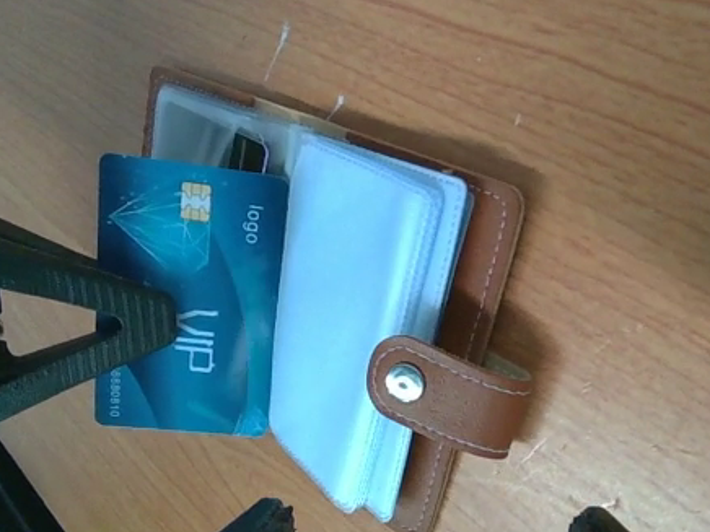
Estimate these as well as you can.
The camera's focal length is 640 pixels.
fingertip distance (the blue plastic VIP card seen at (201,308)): 12.3 cm
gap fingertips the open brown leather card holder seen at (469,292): 7.5 cm
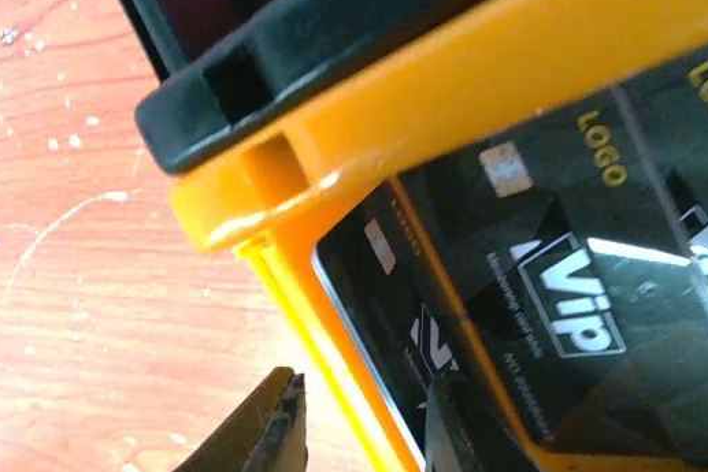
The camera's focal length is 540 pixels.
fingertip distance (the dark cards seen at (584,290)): 5.0 cm
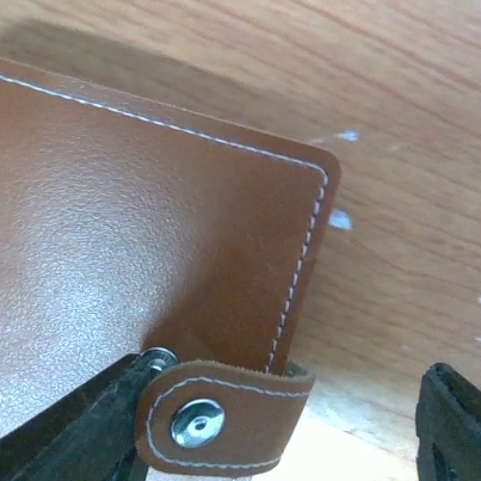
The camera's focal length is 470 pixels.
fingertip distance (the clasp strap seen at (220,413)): 2.0 cm
